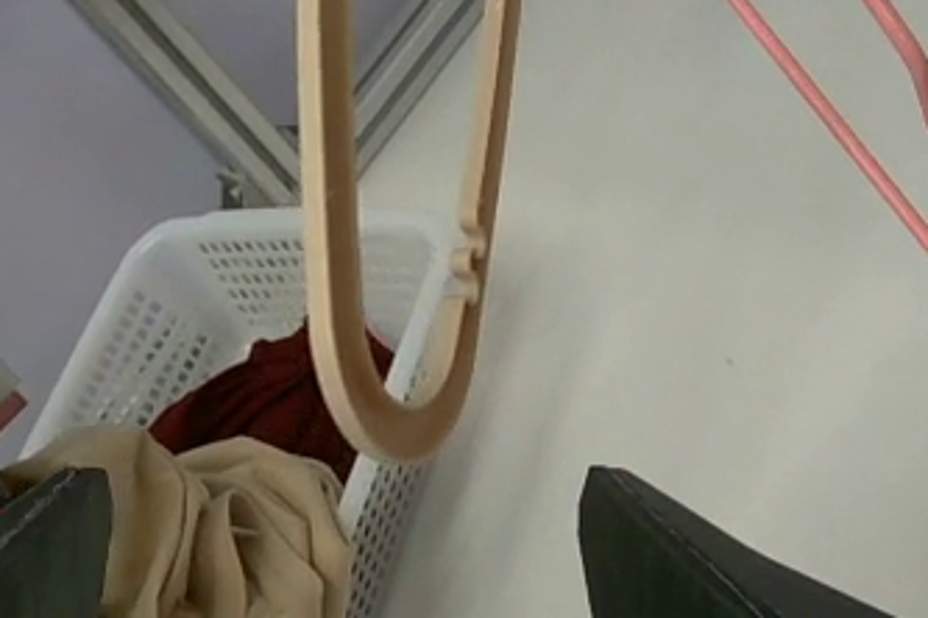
What lateral offset separates the beige cloth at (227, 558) from the gripper's fingertips in centimeters?
5.5 cm left, roughly.
What is the depth gap between the gripper fingertips and the beige cloth, along the approach direction only in centimeters?
Estimated 16.4 cm.
